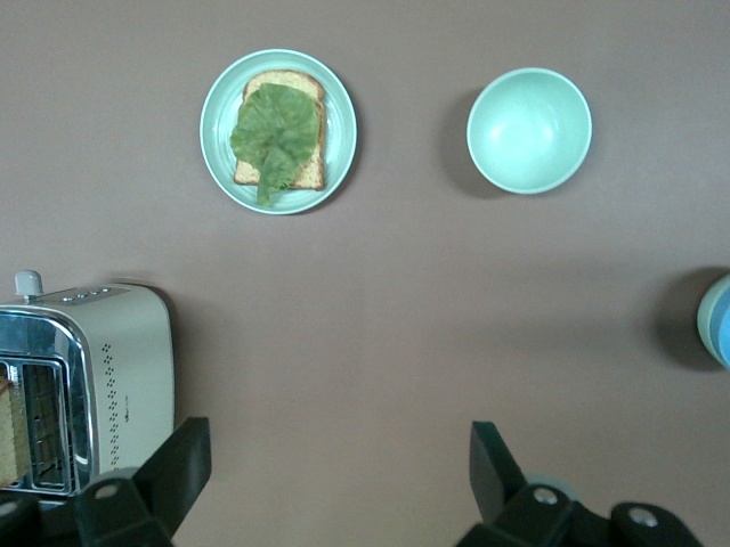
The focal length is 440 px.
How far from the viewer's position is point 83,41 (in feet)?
1.888

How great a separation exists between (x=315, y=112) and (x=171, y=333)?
360 mm

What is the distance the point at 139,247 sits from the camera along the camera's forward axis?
608 millimetres

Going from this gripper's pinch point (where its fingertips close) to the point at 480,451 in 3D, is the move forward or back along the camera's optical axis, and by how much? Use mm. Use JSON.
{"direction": "back", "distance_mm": 28}

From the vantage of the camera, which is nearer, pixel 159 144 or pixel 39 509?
pixel 39 509

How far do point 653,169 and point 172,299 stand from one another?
64.3 centimetres

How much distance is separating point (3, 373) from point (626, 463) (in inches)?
29.50

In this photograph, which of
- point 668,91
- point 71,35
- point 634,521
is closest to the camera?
point 634,521

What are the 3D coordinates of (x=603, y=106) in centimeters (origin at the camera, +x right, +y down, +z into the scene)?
(28.2, -20.6, 52.5)

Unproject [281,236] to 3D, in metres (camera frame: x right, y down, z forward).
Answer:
(-0.116, -0.056, 0.587)

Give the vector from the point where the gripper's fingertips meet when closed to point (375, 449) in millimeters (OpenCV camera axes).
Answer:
(20, 177, 451)

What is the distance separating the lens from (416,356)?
1.937 ft

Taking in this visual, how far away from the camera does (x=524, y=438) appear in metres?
0.591

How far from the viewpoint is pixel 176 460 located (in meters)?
0.124

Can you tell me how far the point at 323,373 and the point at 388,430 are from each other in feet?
0.392

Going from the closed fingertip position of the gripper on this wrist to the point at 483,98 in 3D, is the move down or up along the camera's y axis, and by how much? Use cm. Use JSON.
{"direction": "up", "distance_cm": 26.3}

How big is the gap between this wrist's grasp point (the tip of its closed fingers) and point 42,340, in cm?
42.9

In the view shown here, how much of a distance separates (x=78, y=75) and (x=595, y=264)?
0.718 m

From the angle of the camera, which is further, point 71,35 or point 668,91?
point 71,35

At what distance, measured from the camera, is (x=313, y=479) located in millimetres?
631

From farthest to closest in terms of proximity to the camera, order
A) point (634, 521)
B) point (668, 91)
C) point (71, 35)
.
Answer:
point (71, 35), point (668, 91), point (634, 521)

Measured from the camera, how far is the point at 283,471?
63.4 centimetres

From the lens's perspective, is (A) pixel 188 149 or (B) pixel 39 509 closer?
(B) pixel 39 509

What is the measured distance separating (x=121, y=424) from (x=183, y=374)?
0.131 m

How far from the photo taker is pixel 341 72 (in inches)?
21.65

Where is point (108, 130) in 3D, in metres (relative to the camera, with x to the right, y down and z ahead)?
(-0.349, -0.199, 0.589)

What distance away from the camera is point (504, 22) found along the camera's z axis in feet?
1.718
